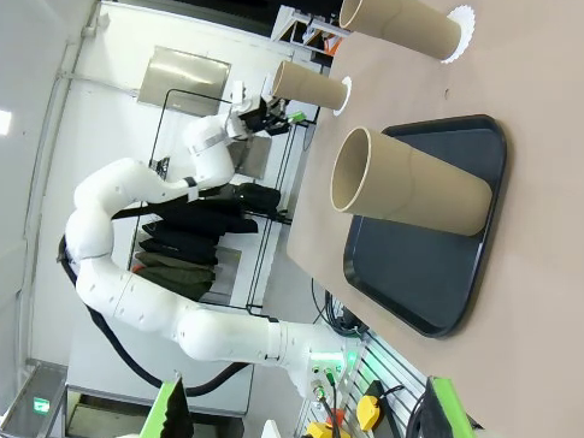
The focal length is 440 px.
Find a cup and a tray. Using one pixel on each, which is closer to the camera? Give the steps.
Cup: at (384, 178), depth: about 38.1 cm
Tray: at (419, 272), depth: about 54.9 cm
Comparison: 38.1 < 54.9
Closer: cup
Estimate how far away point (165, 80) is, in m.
3.959
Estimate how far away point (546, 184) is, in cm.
36.2
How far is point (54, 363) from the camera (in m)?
4.276
